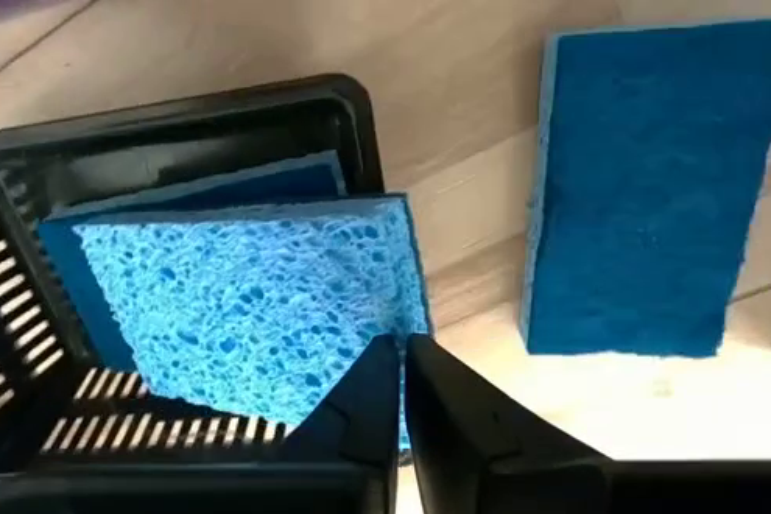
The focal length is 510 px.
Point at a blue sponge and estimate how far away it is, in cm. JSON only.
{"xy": [665, 98], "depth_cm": 13.8}
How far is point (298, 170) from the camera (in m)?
0.144
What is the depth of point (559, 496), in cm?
4.5
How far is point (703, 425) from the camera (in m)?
0.206
